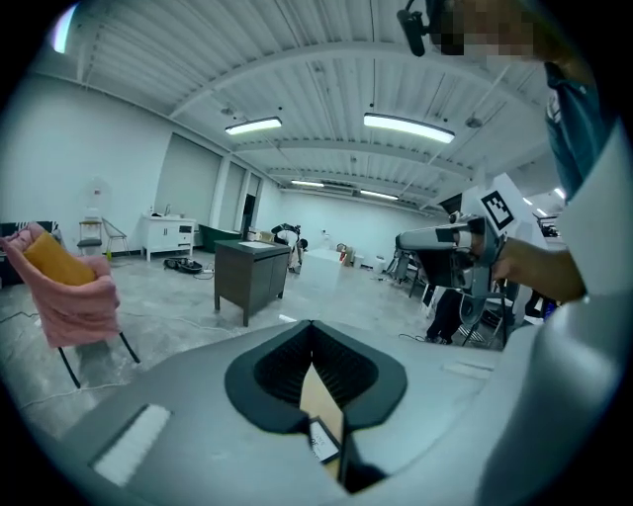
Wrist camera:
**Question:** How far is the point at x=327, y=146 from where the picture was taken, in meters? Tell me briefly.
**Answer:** Roughly 2.64 meters from the viewpoint.

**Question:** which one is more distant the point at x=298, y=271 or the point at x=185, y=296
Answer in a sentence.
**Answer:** It's the point at x=298, y=271.

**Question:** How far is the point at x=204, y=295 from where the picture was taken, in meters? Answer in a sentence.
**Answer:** I'd say 1.55 meters.

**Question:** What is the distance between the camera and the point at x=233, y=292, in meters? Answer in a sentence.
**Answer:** Its depth is about 1.28 meters.

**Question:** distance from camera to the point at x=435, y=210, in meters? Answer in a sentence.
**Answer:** It's 4.35 meters away.

